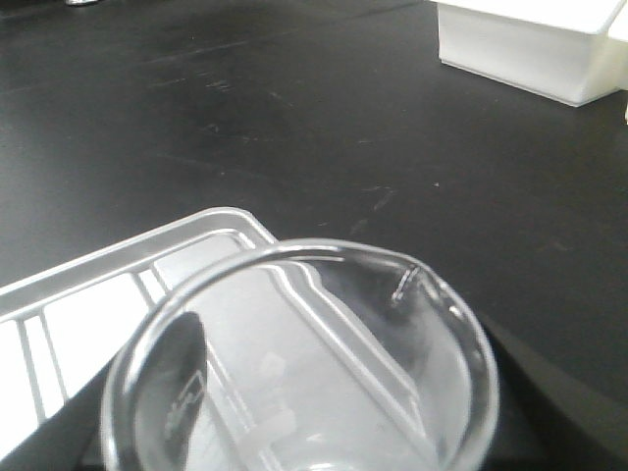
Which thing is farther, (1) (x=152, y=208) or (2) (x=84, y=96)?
(2) (x=84, y=96)

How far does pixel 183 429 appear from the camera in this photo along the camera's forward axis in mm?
103

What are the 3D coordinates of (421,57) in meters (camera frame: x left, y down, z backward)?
(-0.103, -0.158, -0.468)

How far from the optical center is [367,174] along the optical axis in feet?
0.947

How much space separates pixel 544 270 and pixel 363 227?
8.4 cm

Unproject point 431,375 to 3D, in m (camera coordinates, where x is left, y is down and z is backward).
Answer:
(-0.025, 0.033, -0.103)

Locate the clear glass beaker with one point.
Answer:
(304, 382)

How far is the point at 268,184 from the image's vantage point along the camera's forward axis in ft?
0.922

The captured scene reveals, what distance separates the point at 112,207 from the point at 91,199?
0.017 meters

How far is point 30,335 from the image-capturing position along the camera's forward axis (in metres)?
0.186

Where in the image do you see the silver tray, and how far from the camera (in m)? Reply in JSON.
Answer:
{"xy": [88, 303], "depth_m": 0.200}

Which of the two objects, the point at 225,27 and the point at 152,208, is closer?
the point at 152,208

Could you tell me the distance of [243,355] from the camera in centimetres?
17.7

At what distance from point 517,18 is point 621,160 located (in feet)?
0.357

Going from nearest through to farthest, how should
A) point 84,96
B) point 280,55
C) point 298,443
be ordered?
point 298,443 < point 84,96 < point 280,55

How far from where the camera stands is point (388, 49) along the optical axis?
0.494 meters

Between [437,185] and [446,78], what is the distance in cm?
17.8

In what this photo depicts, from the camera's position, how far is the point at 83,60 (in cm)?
48.7

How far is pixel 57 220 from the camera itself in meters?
0.257
